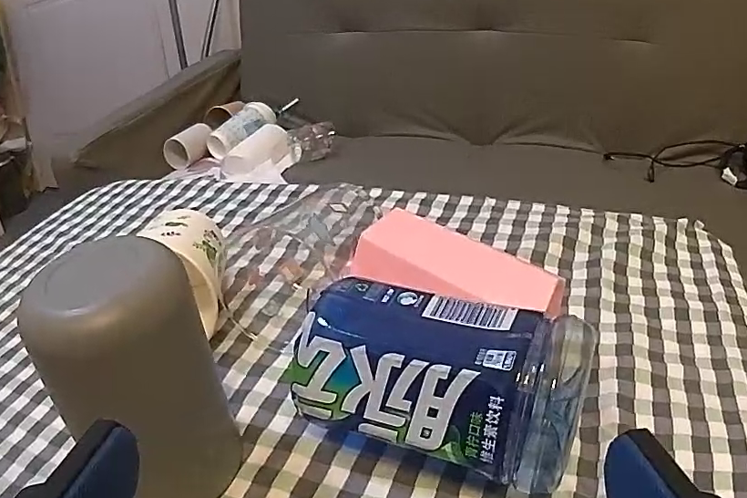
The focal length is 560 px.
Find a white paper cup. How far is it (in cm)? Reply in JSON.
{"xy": [184, 231], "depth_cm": 30.3}
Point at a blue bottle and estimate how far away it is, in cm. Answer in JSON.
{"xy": [483, 387], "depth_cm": 18.4}
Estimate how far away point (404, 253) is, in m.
0.267
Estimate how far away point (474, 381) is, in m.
0.185
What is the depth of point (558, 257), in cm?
35.2
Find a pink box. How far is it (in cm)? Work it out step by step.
Location: (412, 251)
Edges: (359, 239), (564, 285)
Size in the image = sqrt((564 - 359)^2 + (285 - 239)^2) = 210 px
Physical size ≈ 10.0 cm
Distance = focal length * physical size / size in the image = 560 * 10.0 / 210 = 26.7 cm
